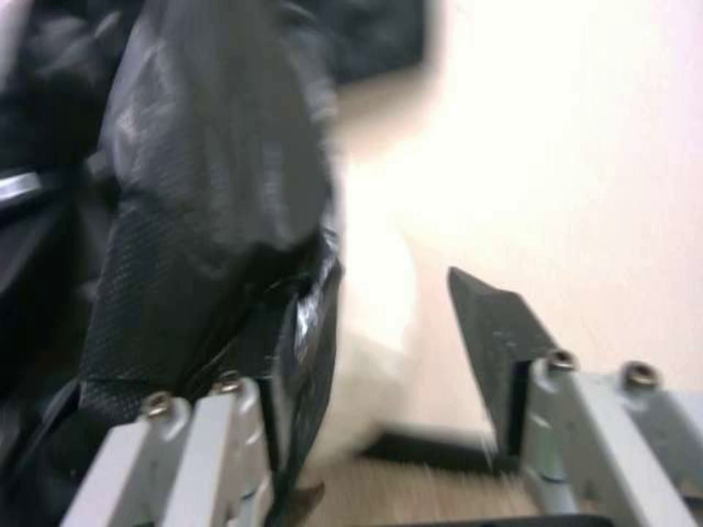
What's the distance from my viewpoint to the spot at (425, 29)?
0.314 m.
Determine whether the spot at (545, 68) or the spot at (530, 269) is closer to the camera.
The spot at (545, 68).
In this picture, how far from the camera is the spot at (674, 242)?
0.310 m.
distance from camera to the spot at (431, 80)?
0.347 m.
Let me know the depth of the spot at (556, 176).
0.330 m.
Estimate the distance between the camera and the spot at (655, 274).
0.323 m.
